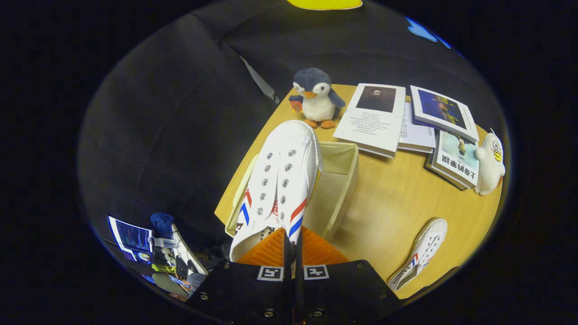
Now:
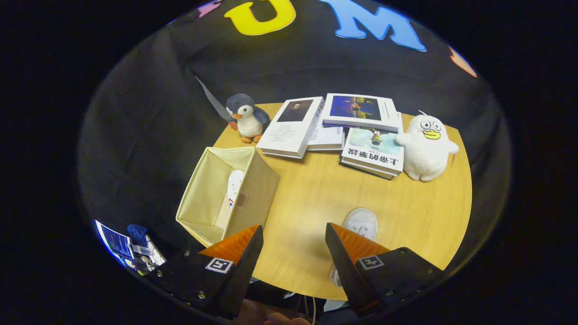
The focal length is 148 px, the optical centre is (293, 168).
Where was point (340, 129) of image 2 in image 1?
[432, 130]
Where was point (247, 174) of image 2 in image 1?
[352, 176]
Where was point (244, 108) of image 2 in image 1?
[322, 86]
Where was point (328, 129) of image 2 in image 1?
[419, 128]
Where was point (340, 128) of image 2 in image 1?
[431, 129]
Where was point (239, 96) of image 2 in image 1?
[313, 71]
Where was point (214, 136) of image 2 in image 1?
[261, 116]
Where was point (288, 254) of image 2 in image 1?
hidden
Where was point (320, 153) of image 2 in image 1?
[405, 152]
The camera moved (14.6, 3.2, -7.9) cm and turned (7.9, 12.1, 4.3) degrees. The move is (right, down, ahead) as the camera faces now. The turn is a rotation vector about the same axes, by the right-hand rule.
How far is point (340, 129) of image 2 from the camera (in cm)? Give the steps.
In image 1: (432, 130)
Lens distortion: too large to triangulate
Depth by eye ≈ 40.8 cm
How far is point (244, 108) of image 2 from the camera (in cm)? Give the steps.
In image 1: (322, 86)
Lens distortion: too large to triangulate
Depth by eye ≈ 43.5 cm
